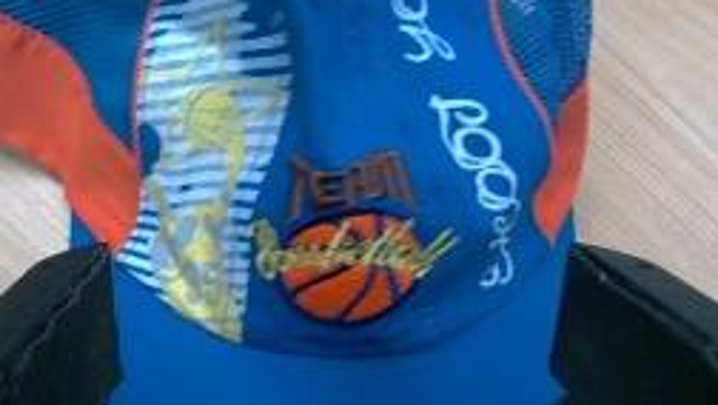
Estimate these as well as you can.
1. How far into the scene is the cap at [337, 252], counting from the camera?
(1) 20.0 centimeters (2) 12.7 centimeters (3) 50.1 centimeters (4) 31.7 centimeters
2
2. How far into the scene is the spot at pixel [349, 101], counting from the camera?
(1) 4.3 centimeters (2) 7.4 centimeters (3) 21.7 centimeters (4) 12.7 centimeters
4
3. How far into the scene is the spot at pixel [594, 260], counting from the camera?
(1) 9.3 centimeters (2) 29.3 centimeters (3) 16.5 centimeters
1
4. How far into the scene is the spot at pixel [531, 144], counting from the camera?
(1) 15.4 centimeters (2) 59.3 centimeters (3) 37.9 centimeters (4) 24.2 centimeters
1
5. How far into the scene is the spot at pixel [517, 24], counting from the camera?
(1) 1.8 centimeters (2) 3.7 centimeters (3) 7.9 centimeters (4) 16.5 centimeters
4
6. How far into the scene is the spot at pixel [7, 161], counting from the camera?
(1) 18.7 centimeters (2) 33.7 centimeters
1
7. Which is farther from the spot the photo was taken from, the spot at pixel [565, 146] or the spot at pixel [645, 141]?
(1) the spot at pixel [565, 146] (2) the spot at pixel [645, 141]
2
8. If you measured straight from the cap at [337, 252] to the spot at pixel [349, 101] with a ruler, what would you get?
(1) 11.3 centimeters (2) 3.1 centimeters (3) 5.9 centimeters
2
